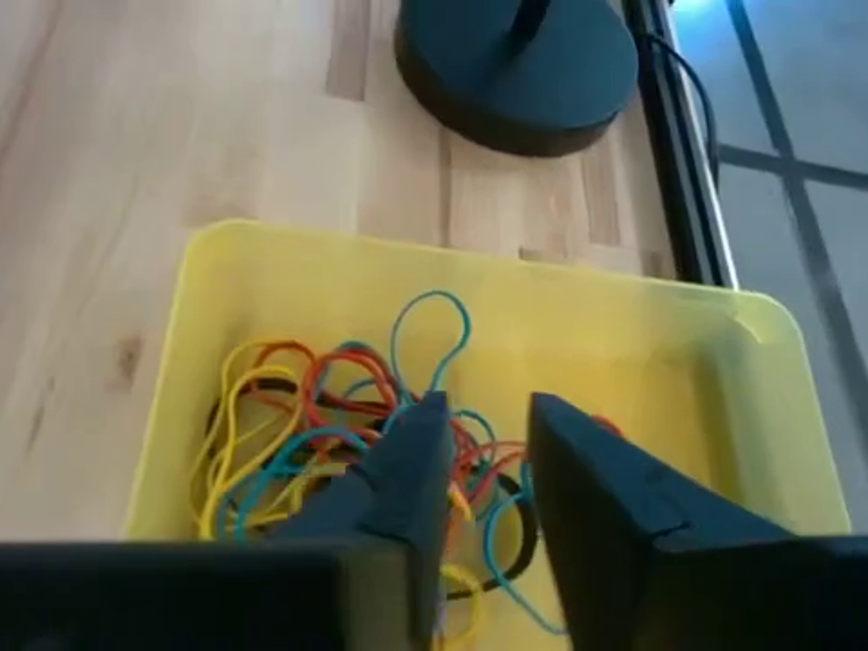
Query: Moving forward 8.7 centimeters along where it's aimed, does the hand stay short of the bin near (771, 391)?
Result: Yes
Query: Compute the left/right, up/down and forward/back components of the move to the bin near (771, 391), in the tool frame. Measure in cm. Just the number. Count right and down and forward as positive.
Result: (14.0, 6.9, 14.6)
